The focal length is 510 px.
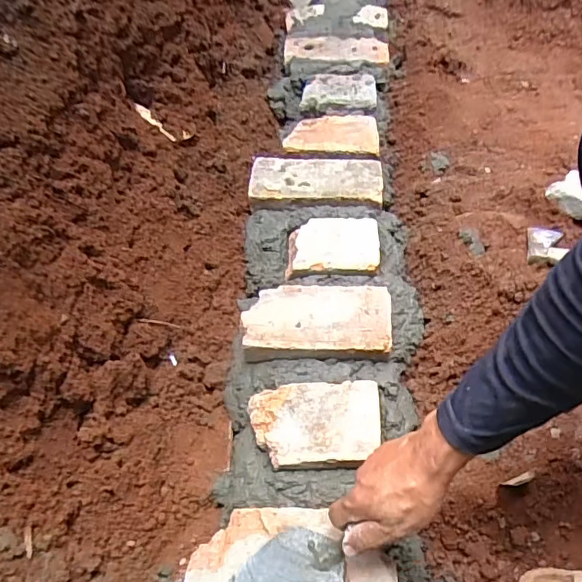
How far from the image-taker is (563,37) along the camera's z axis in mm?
1212

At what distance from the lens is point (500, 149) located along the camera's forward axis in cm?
101.1

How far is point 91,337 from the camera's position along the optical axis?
2.016 feet

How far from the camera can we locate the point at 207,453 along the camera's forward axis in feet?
2.14

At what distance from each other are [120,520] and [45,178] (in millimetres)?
390

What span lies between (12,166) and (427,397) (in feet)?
1.76

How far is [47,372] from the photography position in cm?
55.3

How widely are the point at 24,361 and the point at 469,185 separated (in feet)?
2.53

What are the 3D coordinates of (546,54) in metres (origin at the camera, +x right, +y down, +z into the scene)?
(0.610, -0.553, 1.208)

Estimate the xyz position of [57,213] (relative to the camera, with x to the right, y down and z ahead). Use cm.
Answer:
(-25.8, -8.2, 64.4)

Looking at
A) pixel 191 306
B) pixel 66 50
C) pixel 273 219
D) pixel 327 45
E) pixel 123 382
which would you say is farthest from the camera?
pixel 327 45

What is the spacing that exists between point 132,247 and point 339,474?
39.8cm

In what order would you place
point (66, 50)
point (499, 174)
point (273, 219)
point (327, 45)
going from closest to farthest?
point (66, 50)
point (273, 219)
point (499, 174)
point (327, 45)

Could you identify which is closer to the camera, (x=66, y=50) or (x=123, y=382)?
(x=123, y=382)

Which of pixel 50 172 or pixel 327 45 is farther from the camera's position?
pixel 327 45

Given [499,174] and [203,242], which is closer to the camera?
[203,242]

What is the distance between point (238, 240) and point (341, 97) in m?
0.40

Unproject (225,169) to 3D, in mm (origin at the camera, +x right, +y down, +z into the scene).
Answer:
(-100, -196, 912)

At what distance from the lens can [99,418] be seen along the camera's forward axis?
23.54 inches

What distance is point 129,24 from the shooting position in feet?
2.63

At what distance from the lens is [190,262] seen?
0.79m

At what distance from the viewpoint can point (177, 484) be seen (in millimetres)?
619

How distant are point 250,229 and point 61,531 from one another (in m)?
0.52
